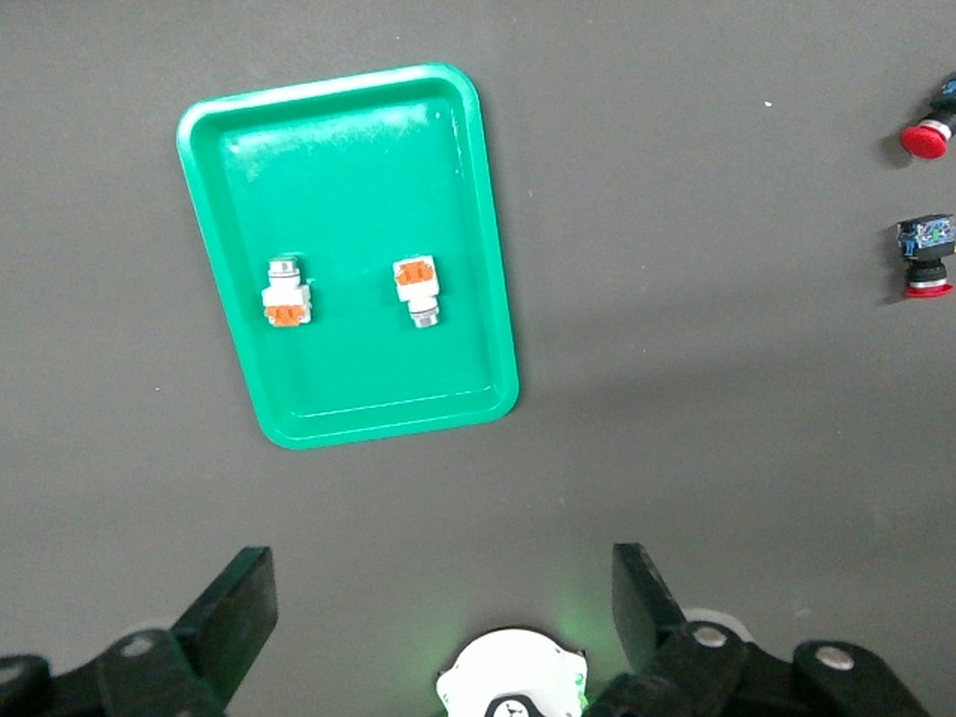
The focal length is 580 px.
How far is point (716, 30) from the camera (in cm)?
50.3
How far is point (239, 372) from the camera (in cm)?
59.3
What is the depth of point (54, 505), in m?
0.63
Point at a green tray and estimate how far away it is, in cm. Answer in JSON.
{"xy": [359, 411], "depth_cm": 60.4}
